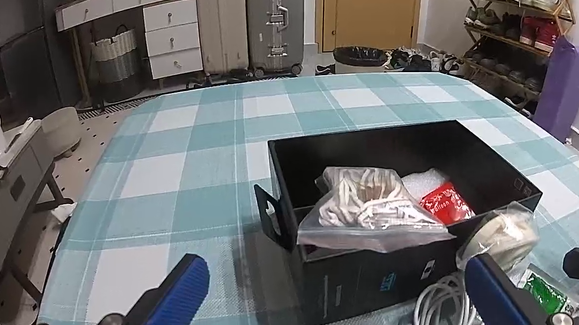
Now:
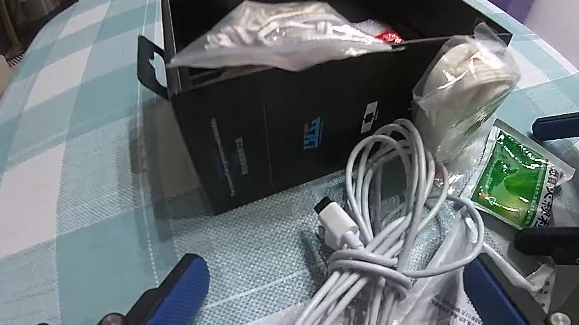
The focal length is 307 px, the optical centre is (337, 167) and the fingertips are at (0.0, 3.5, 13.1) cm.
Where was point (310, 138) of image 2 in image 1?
[386, 284]
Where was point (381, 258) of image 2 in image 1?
out of view
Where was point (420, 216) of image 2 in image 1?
out of view
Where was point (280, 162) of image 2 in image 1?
[361, 298]
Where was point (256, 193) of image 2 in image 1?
[340, 316]
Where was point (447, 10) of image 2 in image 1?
[493, 167]
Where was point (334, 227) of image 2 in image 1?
out of view
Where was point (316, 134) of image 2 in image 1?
[390, 282]
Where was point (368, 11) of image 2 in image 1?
[430, 162]
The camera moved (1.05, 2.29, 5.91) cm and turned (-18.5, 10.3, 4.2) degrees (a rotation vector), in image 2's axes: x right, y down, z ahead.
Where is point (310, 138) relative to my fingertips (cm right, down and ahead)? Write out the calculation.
In image 1: (386, 284)
Lens distortion: too large to triangulate
Depth ~ 13.0 cm
Right of the camera = (x - centre x) * depth / focal length = (310 - 337) * 13.0 / 307 = -1.1 cm
Down from the camera = (y - centre y) * depth / focal length = (138 - 167) * 13.0 / 307 = -1.2 cm
From the fingertips = (right, down, depth) - fingertips = (-1.1, -1.2, 13.0) - (0.0, 3.5, 13.1) = (-1.1, -4.7, -0.1) cm
If I closed now, would that point be between the fingertips? no
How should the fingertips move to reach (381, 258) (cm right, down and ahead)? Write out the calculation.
In image 1: out of view, so can't triangulate
Depth ~ 10.2 cm
Right of the camera ~ 1.5 cm
Down from the camera ~ 3.2 cm
From the fingertips = (right, down, depth) - fingertips = (1.5, 3.2, 10.2) - (0.0, 3.5, 13.1) = (1.5, -0.3, -2.9) cm
If I closed now, would that point be between the fingertips? maybe
